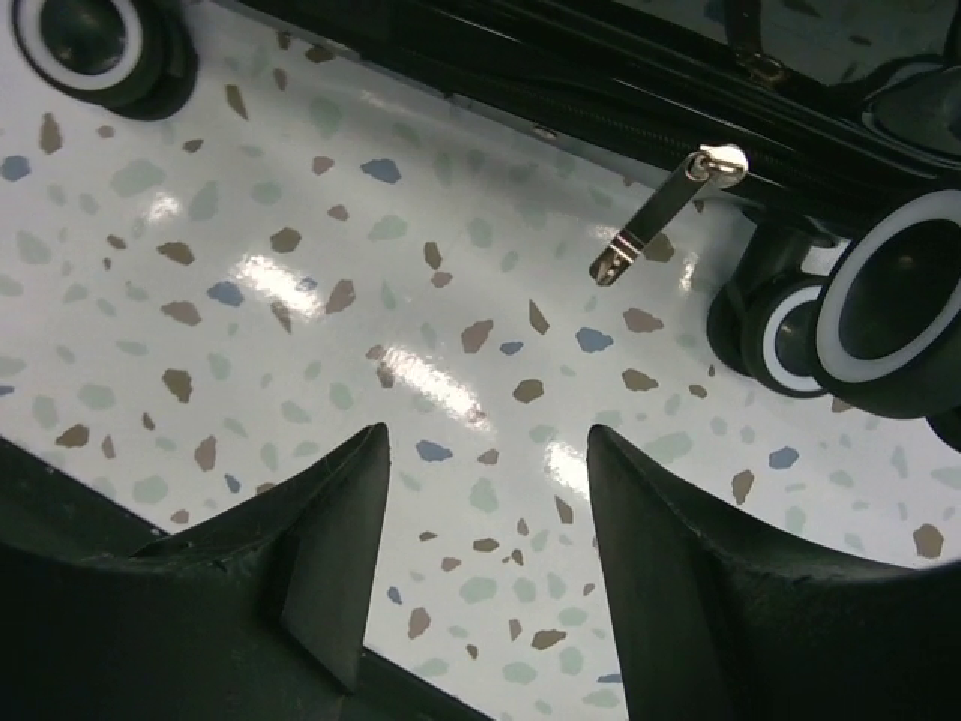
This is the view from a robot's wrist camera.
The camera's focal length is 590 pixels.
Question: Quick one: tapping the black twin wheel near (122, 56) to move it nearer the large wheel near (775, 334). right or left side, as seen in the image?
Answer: left

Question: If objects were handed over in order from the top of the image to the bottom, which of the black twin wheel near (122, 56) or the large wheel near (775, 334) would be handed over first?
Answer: the black twin wheel

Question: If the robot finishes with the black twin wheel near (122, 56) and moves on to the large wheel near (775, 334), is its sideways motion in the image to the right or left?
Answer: right

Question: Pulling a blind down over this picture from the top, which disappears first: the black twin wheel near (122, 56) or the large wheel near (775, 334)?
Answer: the black twin wheel

